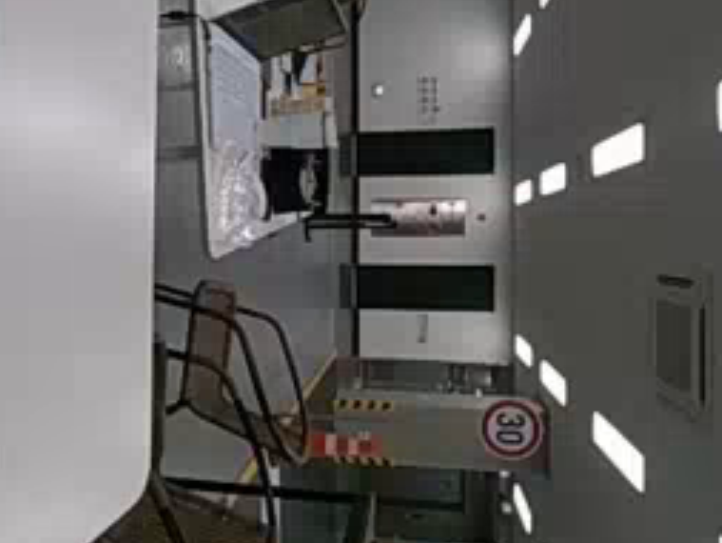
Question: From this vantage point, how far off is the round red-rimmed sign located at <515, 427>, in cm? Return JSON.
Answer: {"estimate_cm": 460.6}

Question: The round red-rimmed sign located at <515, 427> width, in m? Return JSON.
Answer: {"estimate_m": 0.433}

